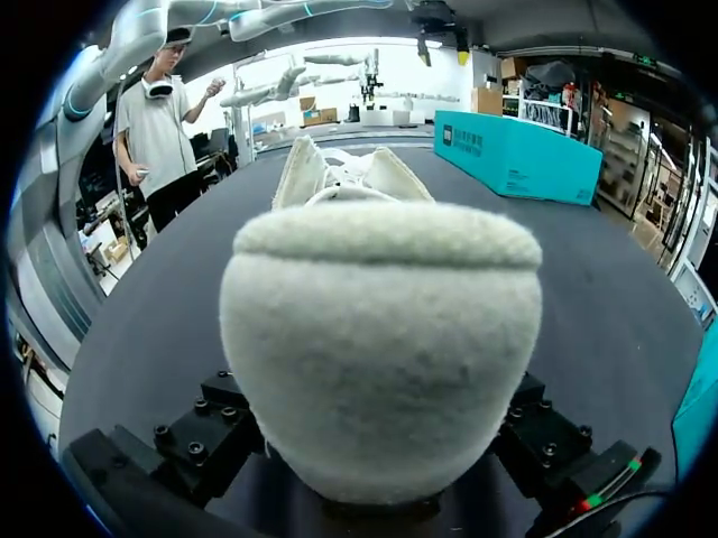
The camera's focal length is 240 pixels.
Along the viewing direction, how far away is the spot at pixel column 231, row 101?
115.0 cm.
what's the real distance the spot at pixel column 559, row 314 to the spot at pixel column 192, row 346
30.0 cm.
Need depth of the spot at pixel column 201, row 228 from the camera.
30.8 cm.
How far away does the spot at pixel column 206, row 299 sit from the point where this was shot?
18.1 cm.
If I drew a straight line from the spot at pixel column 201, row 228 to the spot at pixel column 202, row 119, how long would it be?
492.0 cm.
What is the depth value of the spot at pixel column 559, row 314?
15.1 cm.
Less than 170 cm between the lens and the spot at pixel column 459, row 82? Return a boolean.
False
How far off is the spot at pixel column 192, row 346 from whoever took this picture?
13.9 cm.
